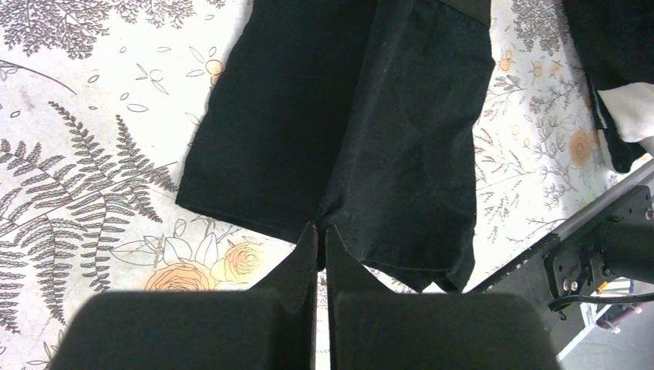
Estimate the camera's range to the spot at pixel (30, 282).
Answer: roughly 6.3 inches
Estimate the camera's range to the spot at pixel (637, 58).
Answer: roughly 11.6 inches
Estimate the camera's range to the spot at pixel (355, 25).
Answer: roughly 8.7 inches
